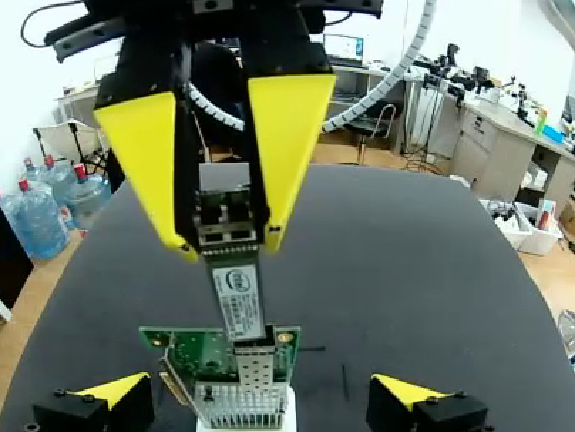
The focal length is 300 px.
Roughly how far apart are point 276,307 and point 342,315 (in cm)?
6.8

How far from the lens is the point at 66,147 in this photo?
1.53 metres

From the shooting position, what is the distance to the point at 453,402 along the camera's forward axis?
6.5 centimetres

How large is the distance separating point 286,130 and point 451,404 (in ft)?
0.31

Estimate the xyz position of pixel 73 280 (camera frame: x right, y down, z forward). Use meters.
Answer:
(-0.271, 0.071, 0.304)

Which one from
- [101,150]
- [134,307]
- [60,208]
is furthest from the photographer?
[101,150]

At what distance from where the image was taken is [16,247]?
112.1 centimetres

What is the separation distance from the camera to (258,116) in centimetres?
8.7

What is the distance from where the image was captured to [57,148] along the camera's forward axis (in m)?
1.54

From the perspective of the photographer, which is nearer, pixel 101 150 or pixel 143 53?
pixel 143 53

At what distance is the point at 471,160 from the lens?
5.572ft

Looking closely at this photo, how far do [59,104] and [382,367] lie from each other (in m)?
2.77

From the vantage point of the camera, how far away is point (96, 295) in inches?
11.34

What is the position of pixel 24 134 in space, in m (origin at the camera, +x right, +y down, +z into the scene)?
(-1.829, -0.703, 1.483)

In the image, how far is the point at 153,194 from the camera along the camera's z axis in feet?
0.28

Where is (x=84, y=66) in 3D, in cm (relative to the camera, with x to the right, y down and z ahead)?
(-182.4, -153.3, 210.7)

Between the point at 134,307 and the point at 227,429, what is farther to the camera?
the point at 134,307

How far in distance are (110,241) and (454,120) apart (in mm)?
2181

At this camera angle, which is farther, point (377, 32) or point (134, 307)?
point (377, 32)

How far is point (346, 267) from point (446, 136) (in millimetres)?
2079

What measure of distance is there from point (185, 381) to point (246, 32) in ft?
0.50

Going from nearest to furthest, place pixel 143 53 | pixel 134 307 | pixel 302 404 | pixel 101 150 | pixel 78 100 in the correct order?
pixel 143 53 < pixel 302 404 < pixel 134 307 < pixel 101 150 < pixel 78 100

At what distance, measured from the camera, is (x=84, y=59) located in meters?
2.08
